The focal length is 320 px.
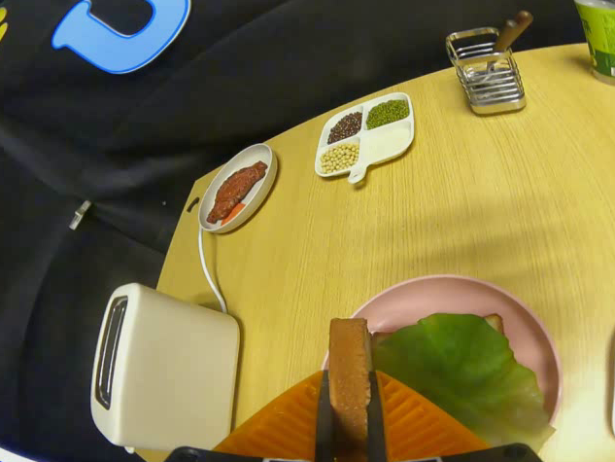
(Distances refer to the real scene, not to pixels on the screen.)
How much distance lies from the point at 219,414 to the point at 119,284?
0.780 m

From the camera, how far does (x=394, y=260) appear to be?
0.322 metres

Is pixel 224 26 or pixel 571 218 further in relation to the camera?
pixel 224 26

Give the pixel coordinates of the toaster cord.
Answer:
(206, 264)

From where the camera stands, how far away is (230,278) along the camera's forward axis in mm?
497

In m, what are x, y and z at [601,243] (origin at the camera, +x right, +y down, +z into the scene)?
(0.247, 0.007, 0.185)

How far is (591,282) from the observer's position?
18.0 centimetres

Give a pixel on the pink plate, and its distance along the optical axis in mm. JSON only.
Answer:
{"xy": [404, 302], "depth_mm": 262}

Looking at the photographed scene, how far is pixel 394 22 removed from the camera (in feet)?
1.347

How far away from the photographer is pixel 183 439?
0.269m

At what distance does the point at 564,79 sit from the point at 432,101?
206 mm

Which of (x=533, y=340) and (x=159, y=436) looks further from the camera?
(x=159, y=436)

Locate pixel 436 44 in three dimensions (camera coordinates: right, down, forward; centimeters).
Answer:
(20.5, -38.0, 43.1)

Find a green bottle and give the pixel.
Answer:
(602, 28)

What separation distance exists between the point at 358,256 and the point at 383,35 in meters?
0.433

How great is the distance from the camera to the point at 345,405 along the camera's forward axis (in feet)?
0.347

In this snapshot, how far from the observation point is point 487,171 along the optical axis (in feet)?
0.983

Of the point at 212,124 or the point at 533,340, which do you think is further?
the point at 212,124

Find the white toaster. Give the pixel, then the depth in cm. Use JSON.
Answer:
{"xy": [160, 371], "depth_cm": 28.7}

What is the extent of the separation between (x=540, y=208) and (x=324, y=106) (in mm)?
492

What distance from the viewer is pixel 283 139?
64.3cm
